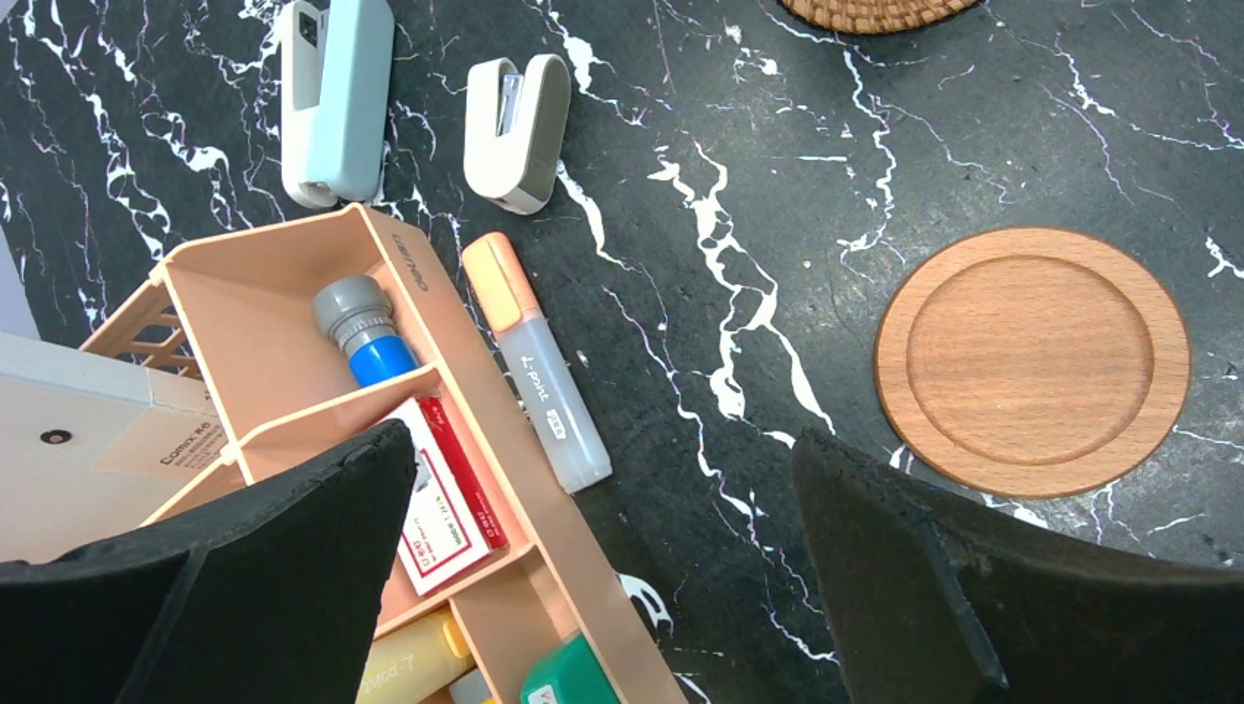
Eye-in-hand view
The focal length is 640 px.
**Question:** Which way should the wrist camera pan, left or right, to push the small bottle @ <351, 307> out of the image soonest?
**Answer:** Right.

**Question:** To get the peach desk organizer @ <226, 294> more centred, should the arm rotate the camera a bit right?
**Answer:** No.

